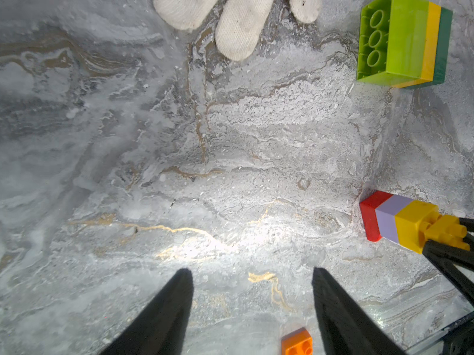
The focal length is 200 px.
the chunky lime-yellow-dark green block at (405, 42) distance along gripper axis ... 14.4 cm
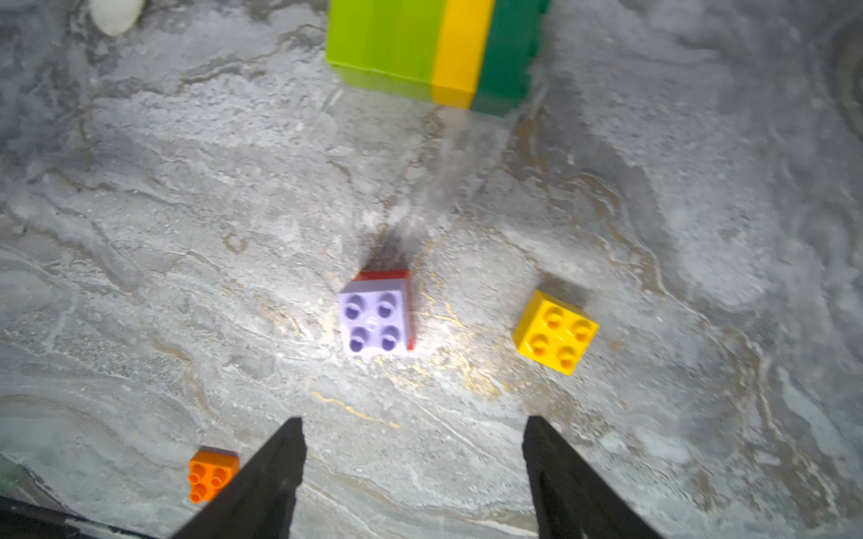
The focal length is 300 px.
the loose yellow square brick at (556, 332) distance along gripper axis ... 6.9 cm
